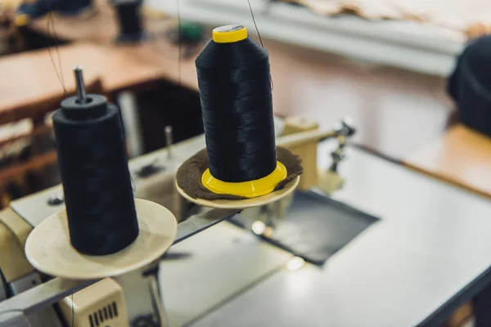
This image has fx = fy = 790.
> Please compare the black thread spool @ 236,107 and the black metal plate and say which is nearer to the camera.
the black thread spool
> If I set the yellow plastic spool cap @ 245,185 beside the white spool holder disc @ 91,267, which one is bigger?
the white spool holder disc
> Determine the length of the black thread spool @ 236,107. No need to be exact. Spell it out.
one hundred fifty-nine millimetres
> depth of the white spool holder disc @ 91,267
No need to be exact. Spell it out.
seven hundred fifty-two millimetres
